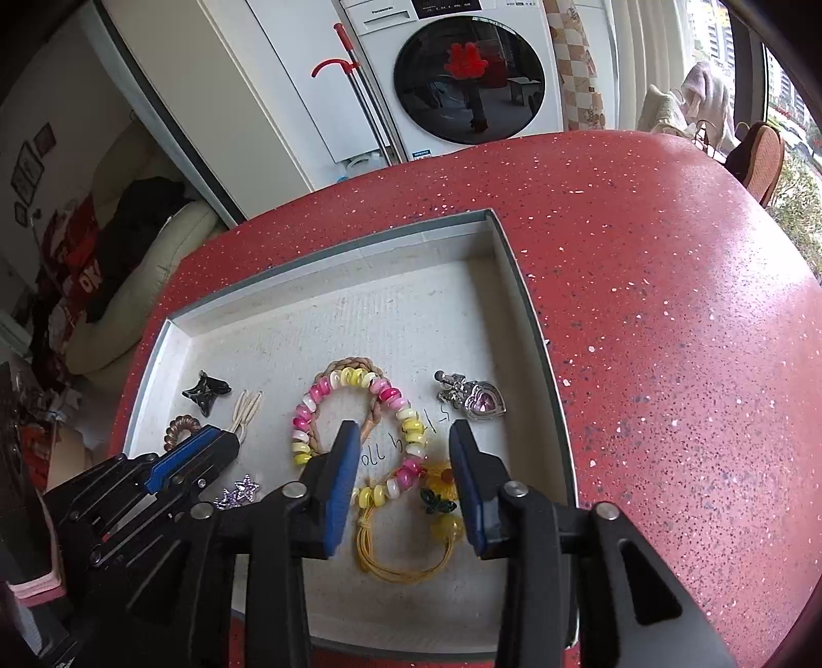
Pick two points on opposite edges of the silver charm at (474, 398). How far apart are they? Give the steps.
Actual size ≈ 3.1 cm
Opposite edges: (441, 390), (504, 406)
Apparent size = sqrt((504 - 441)^2 + (406 - 390)^2) = 65 px
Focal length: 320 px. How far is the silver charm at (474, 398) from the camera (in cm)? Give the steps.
Distance = focal length * actual size / apparent size = 320 * 3.1 / 65 = 15.3 cm
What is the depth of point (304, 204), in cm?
32.9
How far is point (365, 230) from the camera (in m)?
0.252
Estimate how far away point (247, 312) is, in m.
0.235
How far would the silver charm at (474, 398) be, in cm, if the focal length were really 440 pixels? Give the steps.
Distance = focal length * actual size / apparent size = 440 * 3.1 / 65 = 21.0 cm
